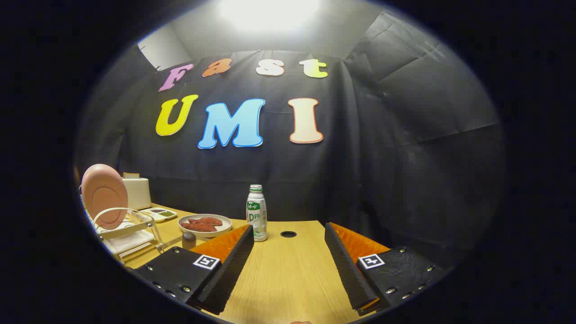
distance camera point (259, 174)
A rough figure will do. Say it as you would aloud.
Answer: sixty-six centimetres
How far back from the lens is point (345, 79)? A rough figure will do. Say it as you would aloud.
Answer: seventy-four centimetres
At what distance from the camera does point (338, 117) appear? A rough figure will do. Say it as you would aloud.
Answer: seventy-four centimetres
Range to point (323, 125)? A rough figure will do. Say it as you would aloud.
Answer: seventy-three centimetres
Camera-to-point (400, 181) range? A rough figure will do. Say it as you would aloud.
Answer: forty-five centimetres
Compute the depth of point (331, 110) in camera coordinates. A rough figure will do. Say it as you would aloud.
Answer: seventy-four centimetres
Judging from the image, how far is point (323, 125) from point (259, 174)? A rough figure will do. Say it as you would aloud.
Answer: forty-three centimetres
